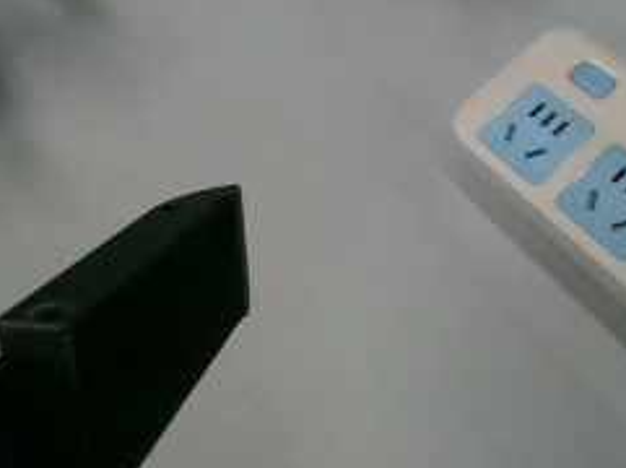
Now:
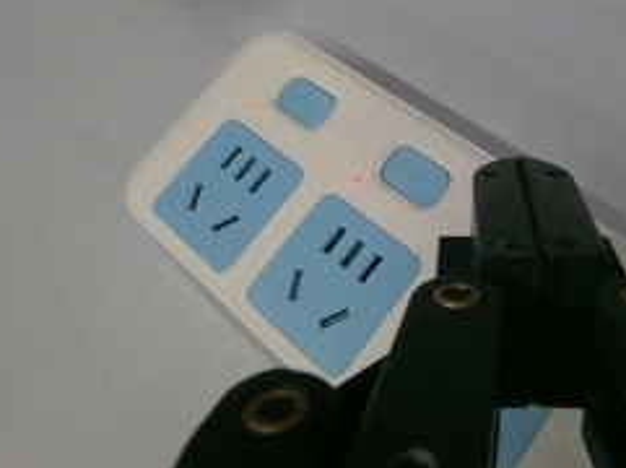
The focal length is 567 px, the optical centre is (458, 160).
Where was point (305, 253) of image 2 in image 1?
[598, 180]
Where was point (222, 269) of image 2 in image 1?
[534, 183]
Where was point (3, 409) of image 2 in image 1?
[324, 267]
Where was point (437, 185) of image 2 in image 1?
out of view
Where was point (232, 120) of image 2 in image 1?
[536, 85]
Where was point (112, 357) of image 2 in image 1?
[409, 242]
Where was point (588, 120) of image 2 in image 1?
out of view
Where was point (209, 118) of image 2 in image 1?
[516, 81]
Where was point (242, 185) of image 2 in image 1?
[547, 130]
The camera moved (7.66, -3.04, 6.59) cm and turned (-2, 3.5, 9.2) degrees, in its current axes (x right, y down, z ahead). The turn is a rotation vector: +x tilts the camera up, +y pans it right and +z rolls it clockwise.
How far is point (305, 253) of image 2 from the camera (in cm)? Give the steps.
Match in image 1: (598, 180)
Lens distortion: small
Corrected for the turn = (598, 180) rotated by (2, -3.5, -9.2) degrees = (562, 141)
Disparity in x = 562 - 305 = 257 px
Pixels from centre = 562 - 458 = 104 px
Depth = (focal length · move right - pixels from centre · move ahead) / disparity = (567 · 7.66 - 104 · 6.59) / 257 = (4343.22 - 685.36) / 257 = 3657.86 / 257 = 14.2 cm
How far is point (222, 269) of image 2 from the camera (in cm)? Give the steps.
Match in image 1: (534, 183)
Lens distortion: small
Corrected for the turn = (534, 183) rotated by (2, -3.5, -9.2) degrees = (500, 154)
Disparity in x = 500 - 222 = 278 px
Pixels from centre = 500 - 458 = 42 px
Depth = (focal length · move right - pixels from centre · move ahead) / disparity = (567 · 7.66 - 42 · 6.59) / 278 = (4343.22 - 276.78) / 278 = 4066.44 / 278 = 14.6 cm
